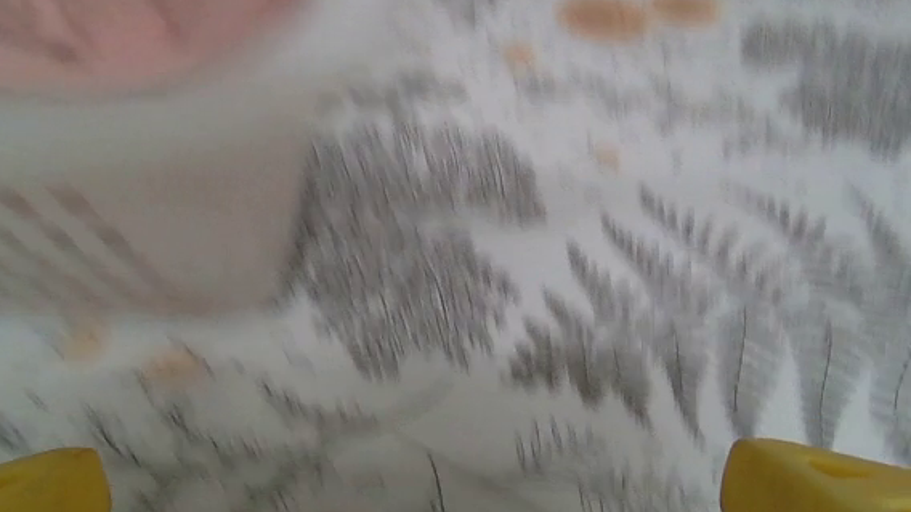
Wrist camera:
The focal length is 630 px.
Forward distance along the tool axis, fingertips to the cloth at (607, 243)?
[1] 23.2 centimeters
[2] 11.0 centimeters
=> 2
Does the cloth at (607, 243) sit on the left-hand side of the gripper in this picture?
[1] Yes
[2] No
=> 2
